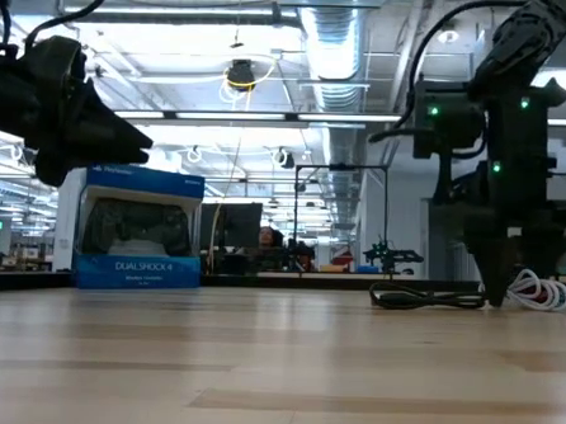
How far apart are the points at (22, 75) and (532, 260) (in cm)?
52.7
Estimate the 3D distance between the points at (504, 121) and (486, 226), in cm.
11.3
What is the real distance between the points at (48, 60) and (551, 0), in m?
0.456
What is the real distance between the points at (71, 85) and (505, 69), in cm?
40.1
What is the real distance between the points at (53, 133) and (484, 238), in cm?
43.1
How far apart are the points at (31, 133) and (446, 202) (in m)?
0.393
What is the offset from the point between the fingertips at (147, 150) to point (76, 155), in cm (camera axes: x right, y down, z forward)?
-6.1, 1.0, -2.5
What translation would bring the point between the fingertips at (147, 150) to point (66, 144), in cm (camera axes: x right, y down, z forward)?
-7.4, -0.2, -2.2
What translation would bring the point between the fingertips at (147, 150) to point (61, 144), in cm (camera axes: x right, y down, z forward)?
-7.7, -0.2, -2.5
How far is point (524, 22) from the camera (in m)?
0.386
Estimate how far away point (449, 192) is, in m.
0.435
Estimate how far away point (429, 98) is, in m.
0.402
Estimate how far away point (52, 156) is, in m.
0.434
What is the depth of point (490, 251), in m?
0.392
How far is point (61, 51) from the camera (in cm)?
34.2
